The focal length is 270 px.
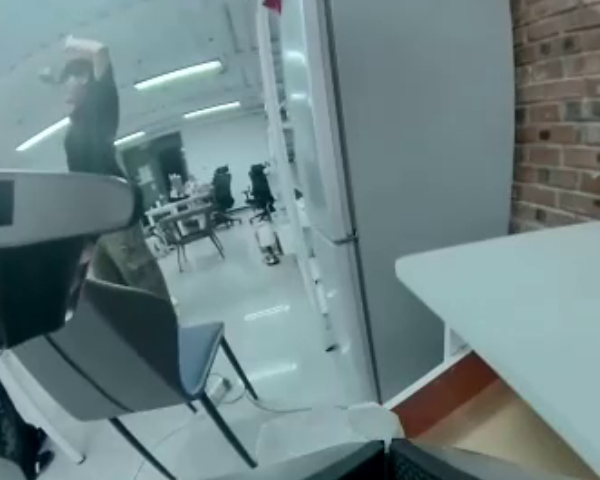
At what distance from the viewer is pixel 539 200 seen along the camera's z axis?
1.950 feet

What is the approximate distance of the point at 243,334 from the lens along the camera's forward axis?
5.912ft

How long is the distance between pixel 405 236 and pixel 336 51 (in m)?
0.431

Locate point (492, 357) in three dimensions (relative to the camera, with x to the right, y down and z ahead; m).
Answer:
(0.122, 0.074, 0.135)

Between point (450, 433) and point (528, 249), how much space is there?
269 mm

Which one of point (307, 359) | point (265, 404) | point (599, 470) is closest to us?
point (599, 470)

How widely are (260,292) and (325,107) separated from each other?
1.938 meters

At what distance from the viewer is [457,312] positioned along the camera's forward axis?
0.188 m

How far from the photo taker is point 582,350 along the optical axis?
4.17 inches

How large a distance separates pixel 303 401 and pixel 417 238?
93.1 cm

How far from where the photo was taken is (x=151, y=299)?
0.556 m

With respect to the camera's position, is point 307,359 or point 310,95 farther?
point 307,359

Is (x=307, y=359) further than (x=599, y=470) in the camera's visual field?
Yes

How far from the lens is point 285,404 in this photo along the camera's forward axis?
1.141 metres

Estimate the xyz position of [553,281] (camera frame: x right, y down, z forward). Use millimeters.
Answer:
(237, 29, 185)

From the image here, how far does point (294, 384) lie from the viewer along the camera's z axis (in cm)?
124.3

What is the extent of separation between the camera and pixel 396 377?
2.460ft

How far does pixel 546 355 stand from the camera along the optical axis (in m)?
0.116

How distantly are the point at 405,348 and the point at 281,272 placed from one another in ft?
6.259

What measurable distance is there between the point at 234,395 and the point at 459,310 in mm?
1400

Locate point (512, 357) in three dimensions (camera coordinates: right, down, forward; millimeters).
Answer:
(132, 72, 127)

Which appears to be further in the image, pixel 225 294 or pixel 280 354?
pixel 225 294

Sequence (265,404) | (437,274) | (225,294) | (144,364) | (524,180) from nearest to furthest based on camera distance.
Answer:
(437,274) → (144,364) → (524,180) → (265,404) → (225,294)
